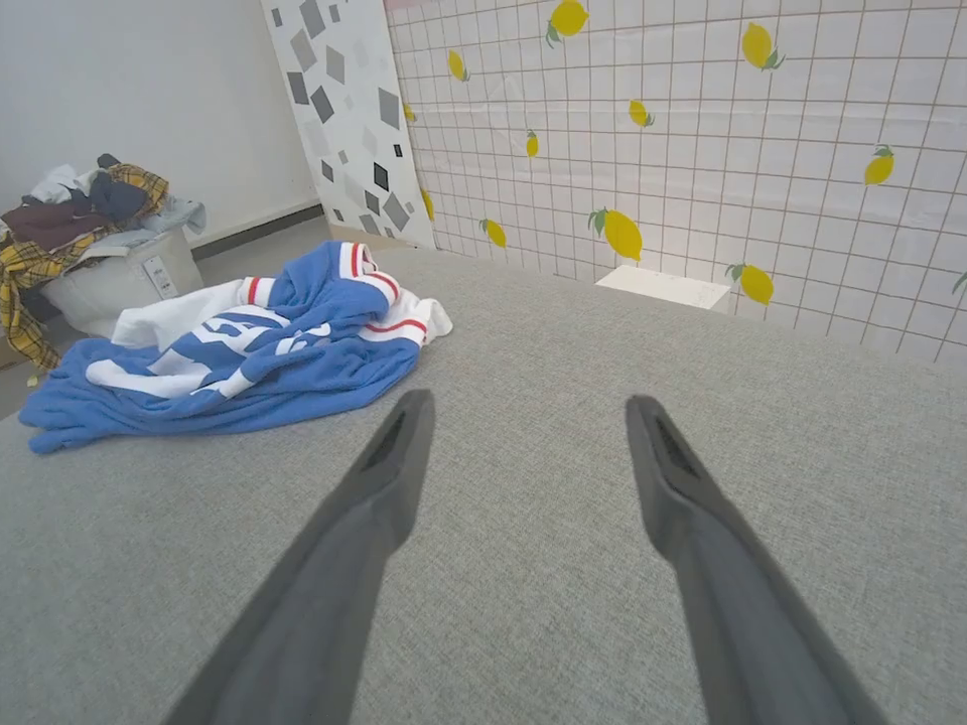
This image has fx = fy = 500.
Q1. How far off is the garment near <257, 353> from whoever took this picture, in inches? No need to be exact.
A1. 12

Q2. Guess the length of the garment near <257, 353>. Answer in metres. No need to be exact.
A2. 0.27

